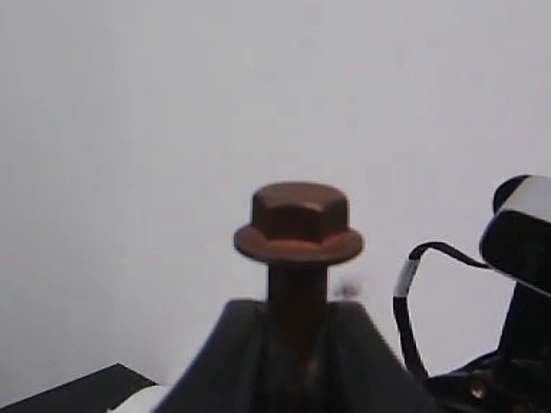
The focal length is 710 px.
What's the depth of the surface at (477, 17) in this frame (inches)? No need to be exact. 23 inches
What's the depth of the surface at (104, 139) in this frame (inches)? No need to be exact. 32 inches
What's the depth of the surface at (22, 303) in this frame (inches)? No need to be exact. 36 inches
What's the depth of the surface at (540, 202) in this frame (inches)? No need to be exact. 7 inches
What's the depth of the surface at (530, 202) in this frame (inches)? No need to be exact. 7 inches
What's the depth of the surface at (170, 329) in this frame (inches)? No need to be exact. 32 inches
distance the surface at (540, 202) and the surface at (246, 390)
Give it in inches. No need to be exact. 5 inches
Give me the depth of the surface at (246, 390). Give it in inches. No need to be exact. 4 inches
